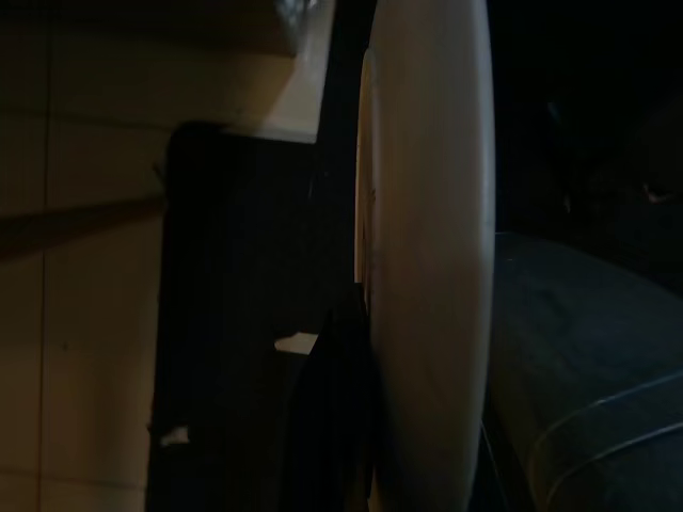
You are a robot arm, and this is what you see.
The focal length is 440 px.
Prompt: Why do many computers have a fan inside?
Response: The fan moves air over the hot parts to keep them from overheating.

Prompt: Determine the distance from the point @ 427,268 to pixel 376,250. [centimetres] Answer in a sentence.
Response: As the crow flies, the point @ 427,268 to pixel 376,250 is 1.7 cm.

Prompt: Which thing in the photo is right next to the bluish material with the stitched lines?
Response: The large pale curved object

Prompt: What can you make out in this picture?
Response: A pale curved object, dark surfaces, pale tiles, bluish stitched material

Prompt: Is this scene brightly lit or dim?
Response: Dim

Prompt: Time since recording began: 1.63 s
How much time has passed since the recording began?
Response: 1.63 s

